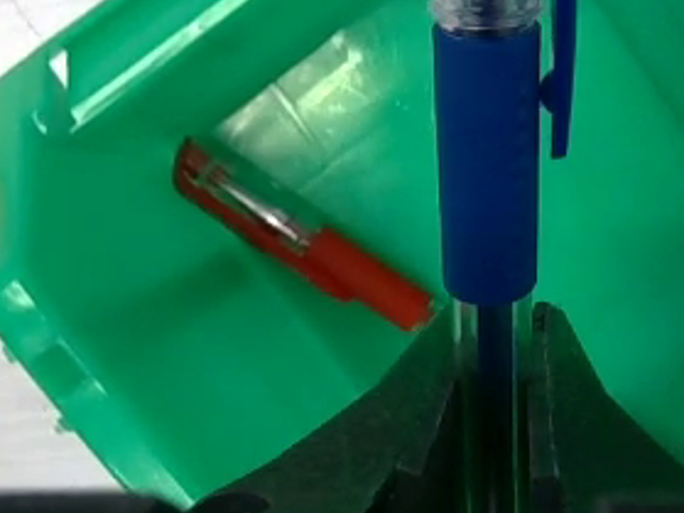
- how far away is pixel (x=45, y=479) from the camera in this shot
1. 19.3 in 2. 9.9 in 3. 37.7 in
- 2
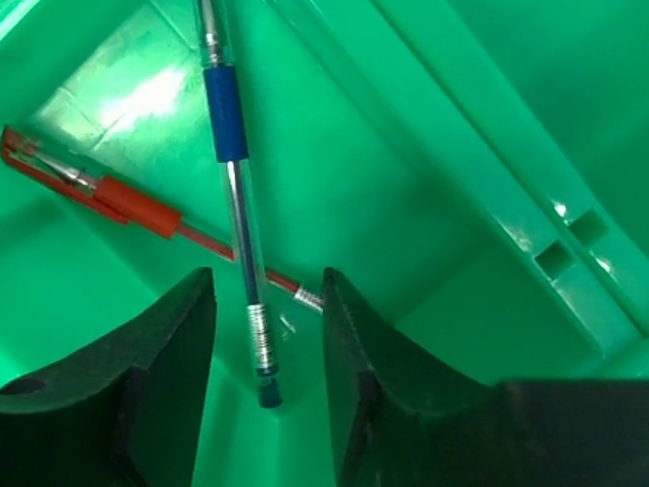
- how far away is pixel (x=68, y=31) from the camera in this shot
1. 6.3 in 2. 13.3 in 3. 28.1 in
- 1
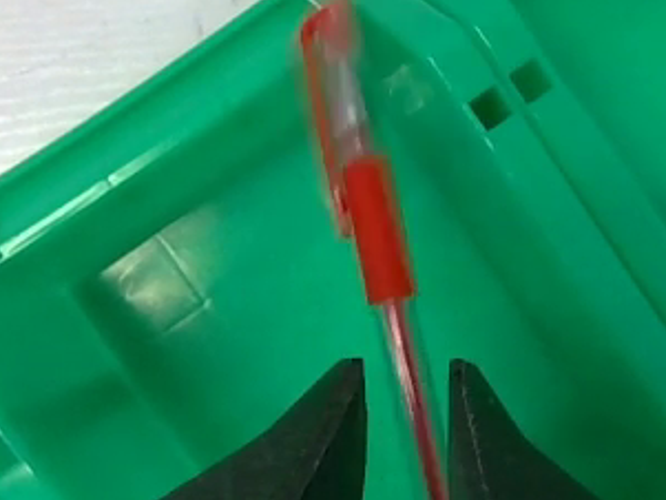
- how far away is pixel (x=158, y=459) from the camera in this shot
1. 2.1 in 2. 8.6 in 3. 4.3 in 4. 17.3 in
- 2
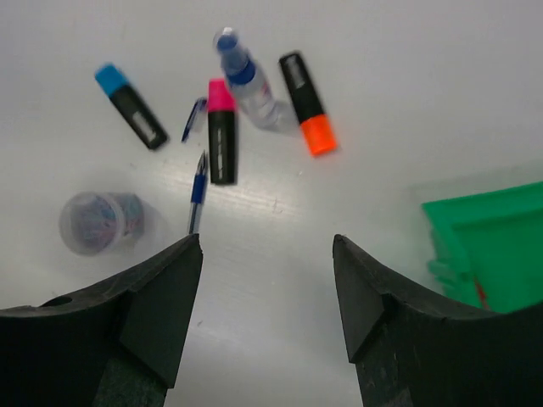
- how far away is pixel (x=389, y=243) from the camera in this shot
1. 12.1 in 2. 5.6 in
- 1
